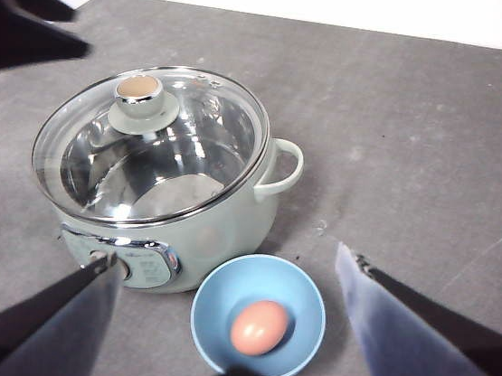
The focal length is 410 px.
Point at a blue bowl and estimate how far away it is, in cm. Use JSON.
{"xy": [208, 315], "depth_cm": 39.4}
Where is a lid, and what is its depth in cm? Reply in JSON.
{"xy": [208, 141], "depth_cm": 50.0}
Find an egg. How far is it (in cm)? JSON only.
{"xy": [259, 327], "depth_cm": 37.5}
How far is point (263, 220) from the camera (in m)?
0.424
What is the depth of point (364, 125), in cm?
59.4
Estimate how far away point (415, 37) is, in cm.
73.3
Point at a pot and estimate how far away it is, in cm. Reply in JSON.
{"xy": [234, 222], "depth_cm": 38.3}
